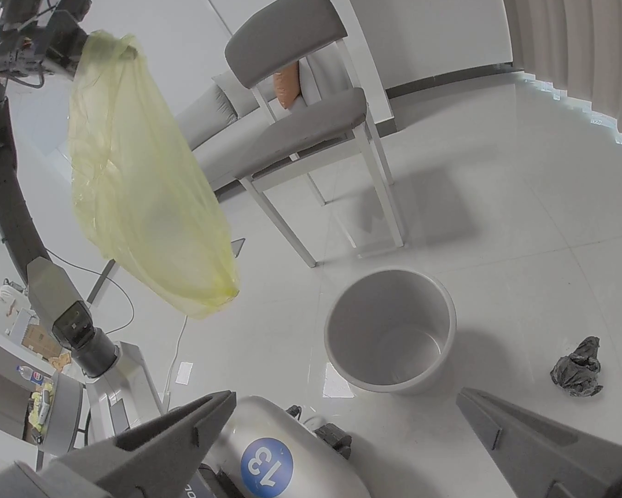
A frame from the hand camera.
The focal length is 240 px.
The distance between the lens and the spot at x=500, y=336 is 42.7 cm.
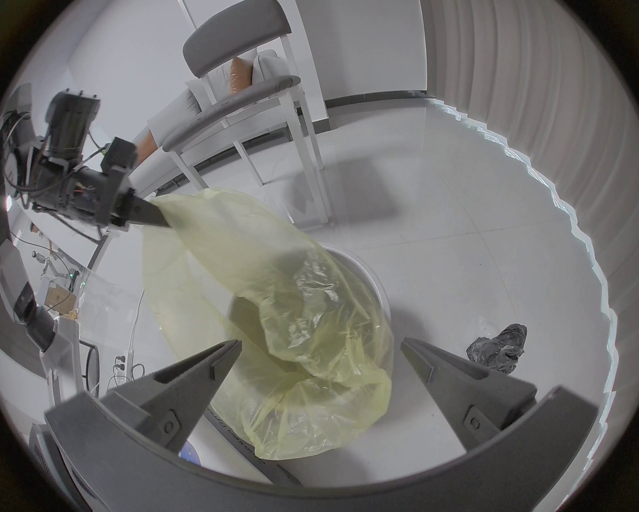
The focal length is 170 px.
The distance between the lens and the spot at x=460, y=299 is 36.4 cm.
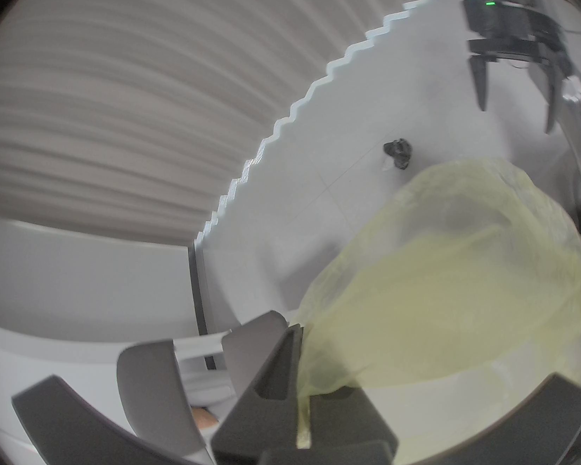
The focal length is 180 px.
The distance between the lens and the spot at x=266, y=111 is 111.6 cm.
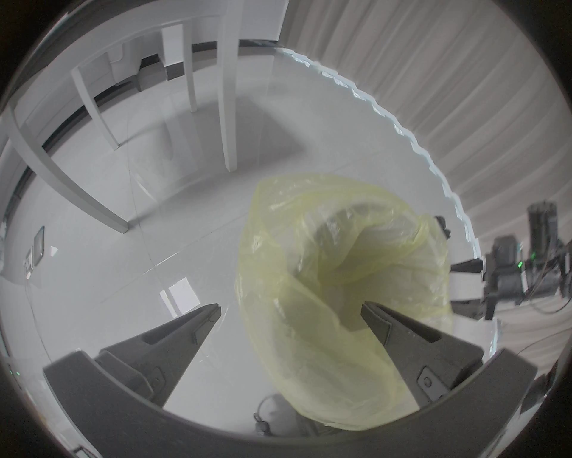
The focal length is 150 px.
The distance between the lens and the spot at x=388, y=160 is 61.3 cm.
